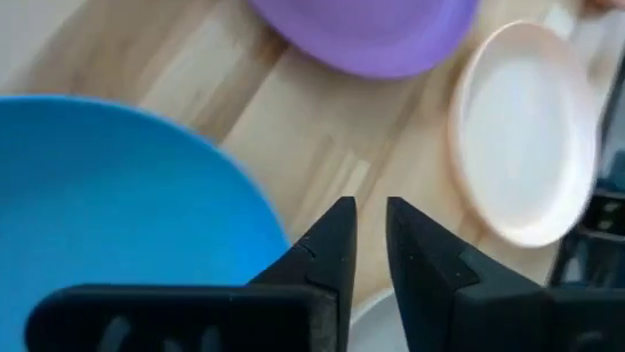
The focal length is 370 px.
Question: Tell me whether the hand should shift up or down, as the wrist camera sees it, to point at the purple plate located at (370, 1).
(A) up
(B) down
Answer: (A) up

Question: How much more must the gripper move forward for its fingers to be level with the purple plate?
(A) 34.3 cm
(B) 8.0 cm
(C) 71.1 cm
(D) 16.6 cm
Answer: (D) 16.6 cm

